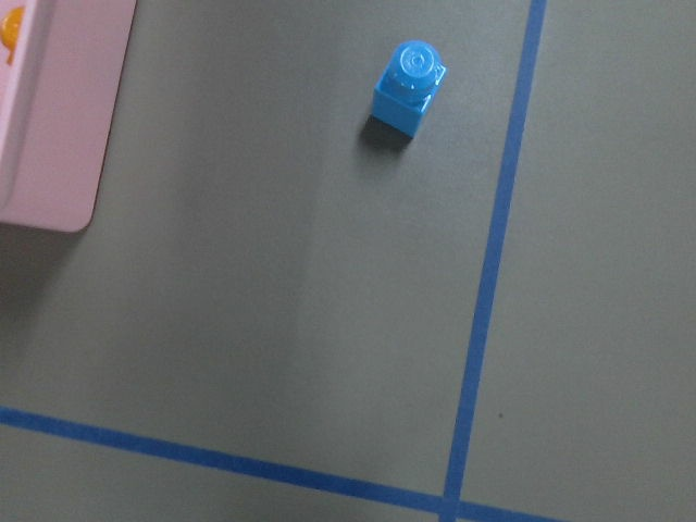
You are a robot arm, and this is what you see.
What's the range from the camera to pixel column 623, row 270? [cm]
30.7 cm
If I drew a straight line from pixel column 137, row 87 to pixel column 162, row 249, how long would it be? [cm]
10.3 cm
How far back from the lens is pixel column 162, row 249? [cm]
30.2 cm
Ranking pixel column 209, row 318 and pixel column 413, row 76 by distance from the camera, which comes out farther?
pixel column 209, row 318
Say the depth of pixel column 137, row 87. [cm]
31.2 cm
